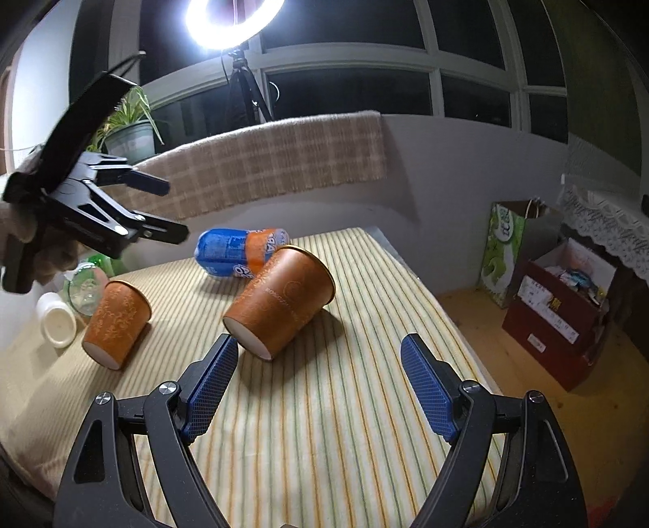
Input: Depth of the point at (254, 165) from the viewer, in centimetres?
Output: 38.8
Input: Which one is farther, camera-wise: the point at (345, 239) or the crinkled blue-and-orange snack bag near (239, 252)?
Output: point at (345, 239)
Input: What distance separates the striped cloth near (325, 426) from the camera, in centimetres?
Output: 14.4
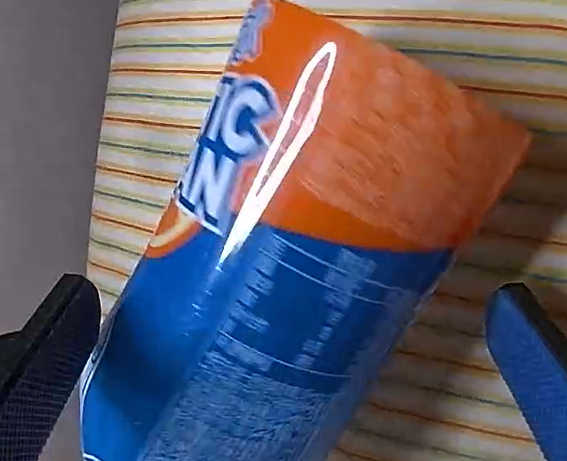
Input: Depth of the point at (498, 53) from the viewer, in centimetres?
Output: 11.4
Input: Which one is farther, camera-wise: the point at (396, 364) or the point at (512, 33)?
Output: point at (396, 364)
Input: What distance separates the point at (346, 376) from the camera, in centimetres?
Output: 9.2
